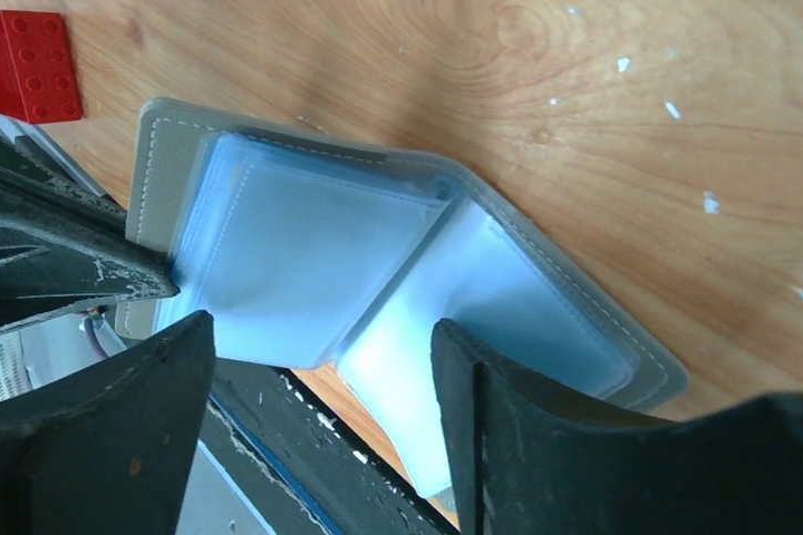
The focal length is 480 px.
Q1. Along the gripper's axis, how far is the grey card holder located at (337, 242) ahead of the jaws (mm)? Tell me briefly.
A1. 7 mm in the pointing direction.

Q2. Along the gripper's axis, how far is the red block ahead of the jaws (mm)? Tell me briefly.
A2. 198 mm in the pointing direction.

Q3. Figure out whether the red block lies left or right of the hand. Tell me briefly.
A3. Left!

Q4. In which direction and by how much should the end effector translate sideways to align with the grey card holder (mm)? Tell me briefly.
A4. About 5 mm right, I think.

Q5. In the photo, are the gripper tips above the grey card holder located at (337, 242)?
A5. No.

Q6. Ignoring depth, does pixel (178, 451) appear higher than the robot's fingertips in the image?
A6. No.

